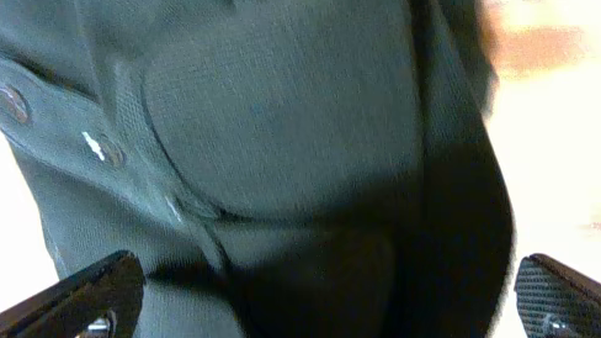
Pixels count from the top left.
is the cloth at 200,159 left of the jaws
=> Yes
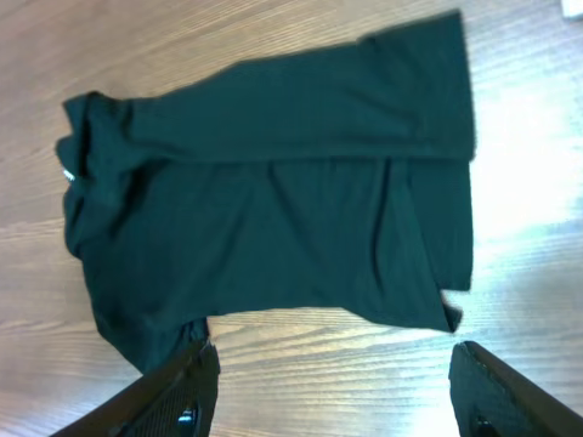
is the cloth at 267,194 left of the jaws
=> Yes
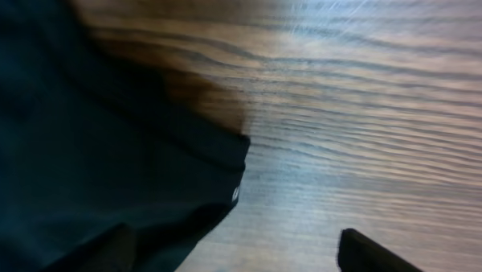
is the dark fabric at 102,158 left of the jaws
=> Yes
